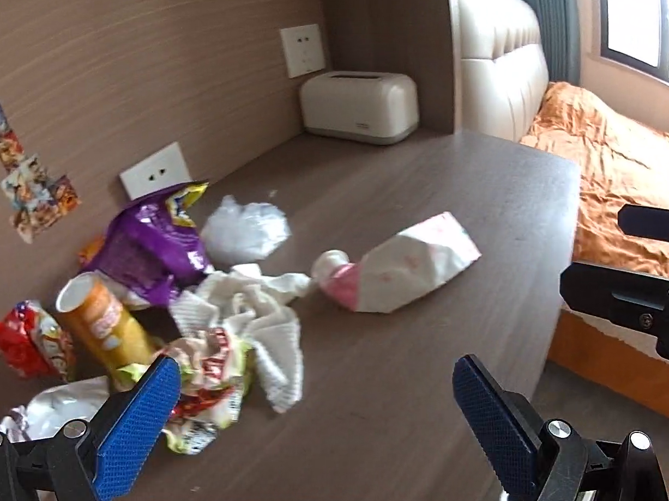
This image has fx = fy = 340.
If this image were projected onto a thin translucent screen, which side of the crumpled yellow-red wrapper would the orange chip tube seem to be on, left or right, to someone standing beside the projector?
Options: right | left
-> left
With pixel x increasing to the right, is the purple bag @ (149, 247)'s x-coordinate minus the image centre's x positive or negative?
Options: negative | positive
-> negative
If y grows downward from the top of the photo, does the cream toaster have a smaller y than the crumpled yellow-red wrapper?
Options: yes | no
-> yes
